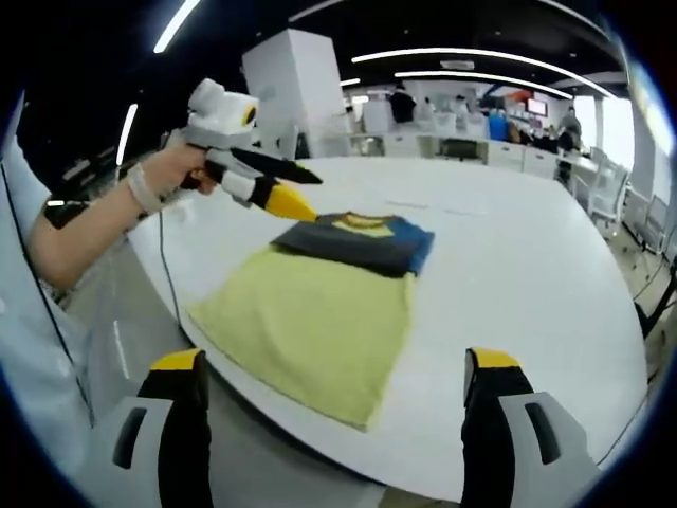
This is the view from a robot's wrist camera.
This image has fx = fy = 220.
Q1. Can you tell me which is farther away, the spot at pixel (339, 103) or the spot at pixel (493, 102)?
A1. the spot at pixel (493, 102)

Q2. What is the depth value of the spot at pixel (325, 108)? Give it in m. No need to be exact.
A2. approx. 2.7 metres

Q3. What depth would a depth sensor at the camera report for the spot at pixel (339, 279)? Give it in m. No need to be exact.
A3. approx. 0.4 metres

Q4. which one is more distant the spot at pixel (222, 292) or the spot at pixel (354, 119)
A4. the spot at pixel (354, 119)

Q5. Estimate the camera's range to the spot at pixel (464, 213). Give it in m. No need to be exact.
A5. approx. 0.5 metres

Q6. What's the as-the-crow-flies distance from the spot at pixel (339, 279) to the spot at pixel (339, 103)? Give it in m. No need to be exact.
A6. approx. 3.5 metres

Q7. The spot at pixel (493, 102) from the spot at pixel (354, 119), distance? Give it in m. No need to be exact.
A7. approx. 4.2 metres

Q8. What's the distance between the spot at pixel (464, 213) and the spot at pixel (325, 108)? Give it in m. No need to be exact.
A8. approx. 3.0 metres

